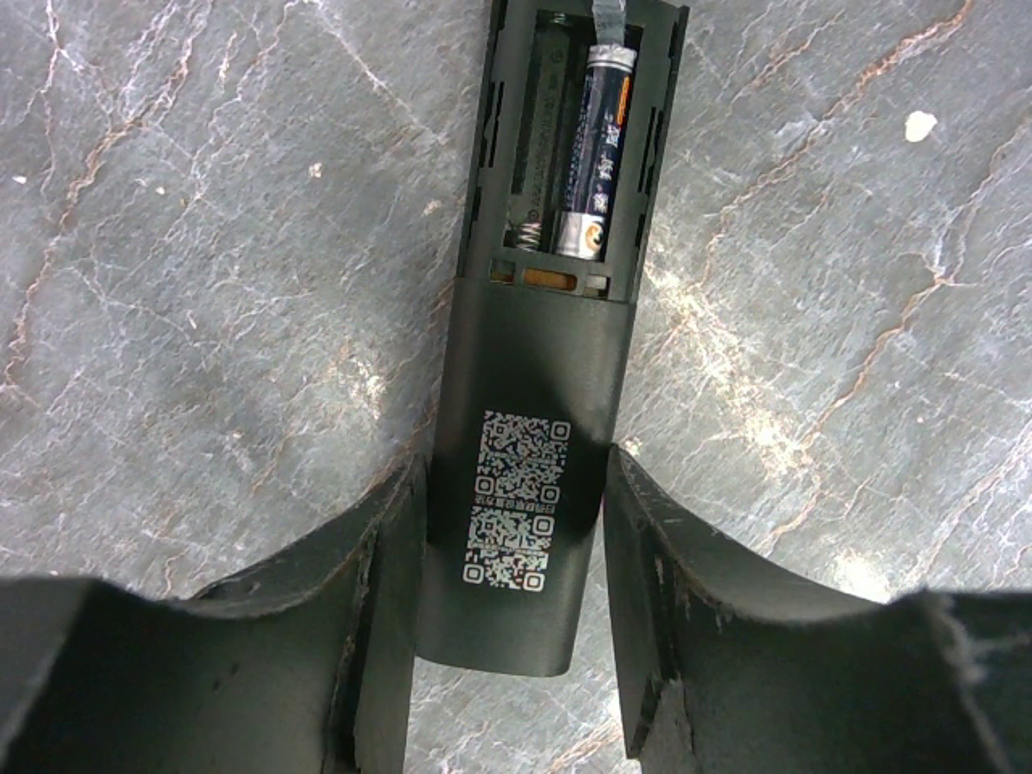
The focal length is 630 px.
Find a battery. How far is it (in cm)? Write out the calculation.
Location: (610, 63)
Edges: (578, 256), (614, 46)
Apparent span = sqrt((614 - 578)**2 + (256 - 46)**2) = 213 px
Real span ~ 4.1 cm
Depth = focal length * real span / apparent span = 630 * 4.1 / 213 = 12.1 cm
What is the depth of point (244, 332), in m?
0.144
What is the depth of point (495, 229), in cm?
12.9
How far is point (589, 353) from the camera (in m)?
0.133
